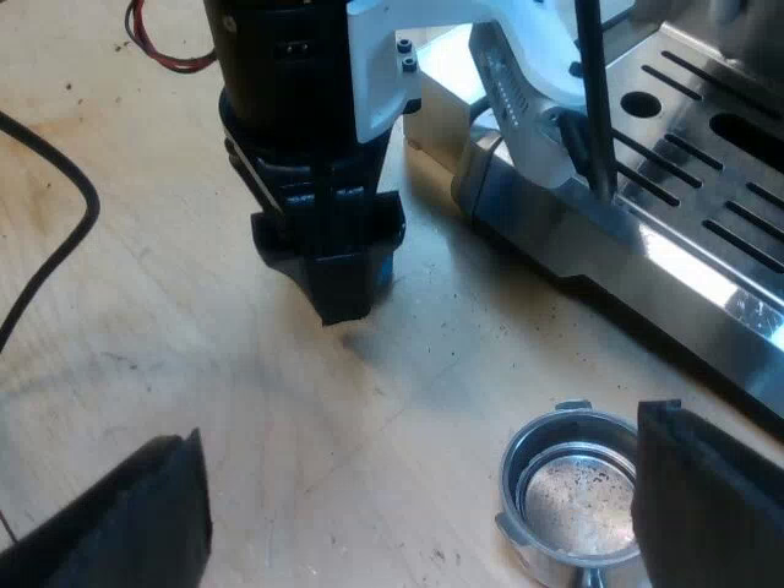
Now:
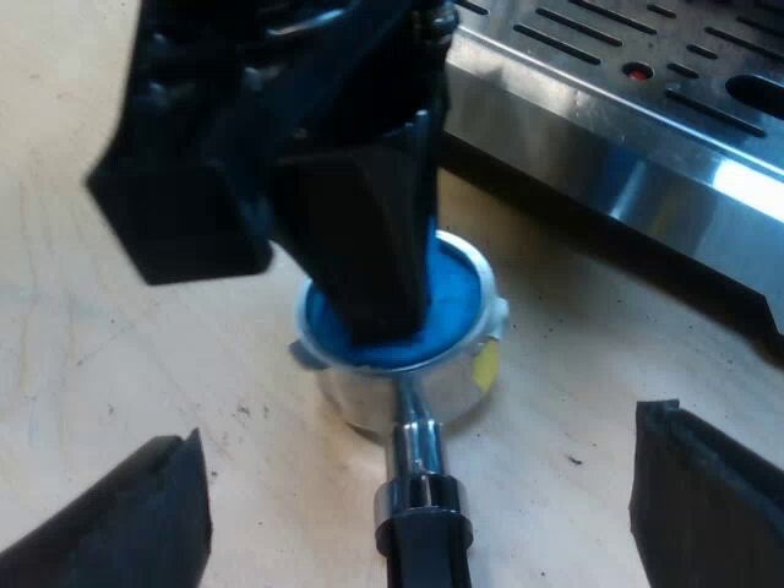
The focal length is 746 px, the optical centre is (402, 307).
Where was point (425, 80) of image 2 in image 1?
moved
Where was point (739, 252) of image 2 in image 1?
out of view
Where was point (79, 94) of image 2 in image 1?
hidden
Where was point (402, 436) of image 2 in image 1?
out of view
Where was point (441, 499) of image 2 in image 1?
out of view
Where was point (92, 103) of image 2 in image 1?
hidden
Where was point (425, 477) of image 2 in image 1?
out of view
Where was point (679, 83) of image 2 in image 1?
out of view
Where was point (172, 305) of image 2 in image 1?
[378, 443]
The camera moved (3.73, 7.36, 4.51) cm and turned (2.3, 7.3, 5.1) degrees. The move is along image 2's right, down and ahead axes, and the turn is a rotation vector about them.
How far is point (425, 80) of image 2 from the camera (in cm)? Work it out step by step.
Match in image 1: it moved, so can't triangulate
Depth ≈ 14.9 cm
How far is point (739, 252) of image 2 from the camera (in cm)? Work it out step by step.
Match in image 1: out of view, so can't triangulate
Depth ≈ 24.2 cm
